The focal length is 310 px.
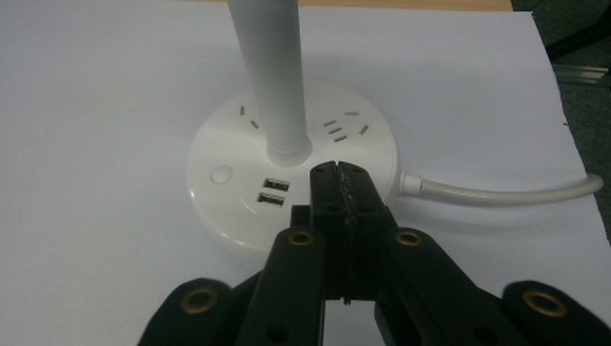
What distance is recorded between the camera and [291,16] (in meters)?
0.105

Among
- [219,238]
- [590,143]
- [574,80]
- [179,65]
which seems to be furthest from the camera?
[574,80]

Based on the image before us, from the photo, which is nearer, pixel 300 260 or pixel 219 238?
pixel 300 260

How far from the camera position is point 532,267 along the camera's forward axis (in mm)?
161

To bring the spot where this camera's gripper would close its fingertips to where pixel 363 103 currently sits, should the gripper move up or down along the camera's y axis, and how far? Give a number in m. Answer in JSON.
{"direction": "up", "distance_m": 0.049}

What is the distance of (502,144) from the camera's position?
0.660ft

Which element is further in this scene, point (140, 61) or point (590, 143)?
point (590, 143)

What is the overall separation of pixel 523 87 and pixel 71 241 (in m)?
0.318

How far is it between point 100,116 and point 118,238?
0.356 ft

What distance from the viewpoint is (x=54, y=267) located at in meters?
0.176

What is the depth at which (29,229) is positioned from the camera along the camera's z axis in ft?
0.623

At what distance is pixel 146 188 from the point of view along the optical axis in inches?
7.89

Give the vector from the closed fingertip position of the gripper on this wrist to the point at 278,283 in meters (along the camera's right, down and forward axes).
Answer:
(-0.014, 0.014, -0.053)

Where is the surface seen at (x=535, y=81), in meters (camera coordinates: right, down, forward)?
(0.169, -0.067, 0.228)

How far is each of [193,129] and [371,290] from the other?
18.3 centimetres

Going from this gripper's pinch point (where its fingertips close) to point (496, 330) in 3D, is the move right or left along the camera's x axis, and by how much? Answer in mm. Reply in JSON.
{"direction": "right", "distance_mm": 21}

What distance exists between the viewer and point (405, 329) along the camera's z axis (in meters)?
0.066

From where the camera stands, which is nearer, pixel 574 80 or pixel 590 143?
pixel 590 143

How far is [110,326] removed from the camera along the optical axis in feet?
0.518

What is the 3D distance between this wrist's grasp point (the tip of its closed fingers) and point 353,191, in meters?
0.020

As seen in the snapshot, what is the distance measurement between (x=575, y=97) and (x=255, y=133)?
1.299 m

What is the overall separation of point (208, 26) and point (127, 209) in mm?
187

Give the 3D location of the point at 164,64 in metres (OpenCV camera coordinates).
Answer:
(-0.119, -0.092, 0.265)

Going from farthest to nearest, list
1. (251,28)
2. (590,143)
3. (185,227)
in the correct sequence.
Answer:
(590,143) → (185,227) → (251,28)

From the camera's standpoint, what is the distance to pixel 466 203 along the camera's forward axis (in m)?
0.181

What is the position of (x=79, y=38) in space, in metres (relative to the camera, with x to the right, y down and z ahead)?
(-0.212, -0.127, 0.293)
